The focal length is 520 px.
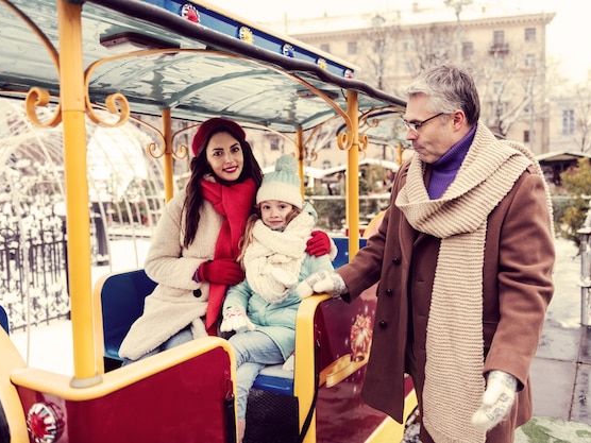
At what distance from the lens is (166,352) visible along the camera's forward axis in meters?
1.94

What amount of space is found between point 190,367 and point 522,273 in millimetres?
1281

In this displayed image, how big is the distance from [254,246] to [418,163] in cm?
118

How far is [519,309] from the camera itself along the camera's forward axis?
1.86m

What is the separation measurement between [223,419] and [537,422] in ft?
9.64

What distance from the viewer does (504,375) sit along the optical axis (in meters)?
1.78

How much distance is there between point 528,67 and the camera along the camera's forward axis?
118 ft

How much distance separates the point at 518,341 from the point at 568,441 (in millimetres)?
2472

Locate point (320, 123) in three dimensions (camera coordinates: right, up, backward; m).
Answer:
(0.24, 0.95, -5.01)

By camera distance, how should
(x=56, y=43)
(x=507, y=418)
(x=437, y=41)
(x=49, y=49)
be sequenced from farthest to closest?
(x=437, y=41) > (x=56, y=43) > (x=507, y=418) > (x=49, y=49)

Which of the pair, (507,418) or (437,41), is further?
(437,41)

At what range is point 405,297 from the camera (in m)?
2.24

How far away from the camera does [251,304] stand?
10.3ft

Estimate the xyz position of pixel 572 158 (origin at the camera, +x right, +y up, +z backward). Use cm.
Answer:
(1204, 273, -2252)

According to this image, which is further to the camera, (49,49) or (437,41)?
(437,41)

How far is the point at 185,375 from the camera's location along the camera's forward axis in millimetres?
1942

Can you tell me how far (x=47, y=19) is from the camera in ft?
6.84

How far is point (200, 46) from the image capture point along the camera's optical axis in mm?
2336

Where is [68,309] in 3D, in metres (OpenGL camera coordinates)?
(-3.41, -1.32, -7.71)

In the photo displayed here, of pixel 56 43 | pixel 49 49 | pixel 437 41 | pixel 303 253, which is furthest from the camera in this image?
pixel 437 41

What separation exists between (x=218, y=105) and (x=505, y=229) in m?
2.89

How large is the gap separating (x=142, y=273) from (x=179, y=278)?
999 mm

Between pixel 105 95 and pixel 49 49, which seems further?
pixel 105 95
